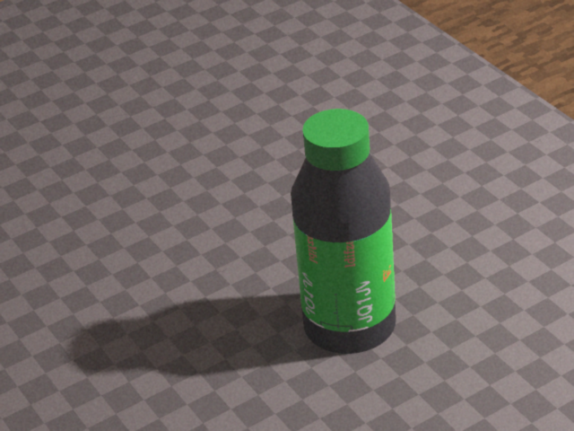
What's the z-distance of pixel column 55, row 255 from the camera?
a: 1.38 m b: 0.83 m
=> b: 0.83 m
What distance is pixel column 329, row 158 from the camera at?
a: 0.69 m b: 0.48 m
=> a: 0.69 m
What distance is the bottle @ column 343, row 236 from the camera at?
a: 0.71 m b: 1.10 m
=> a: 0.71 m
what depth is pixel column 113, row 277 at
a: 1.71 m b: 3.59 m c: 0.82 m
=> c: 0.82 m
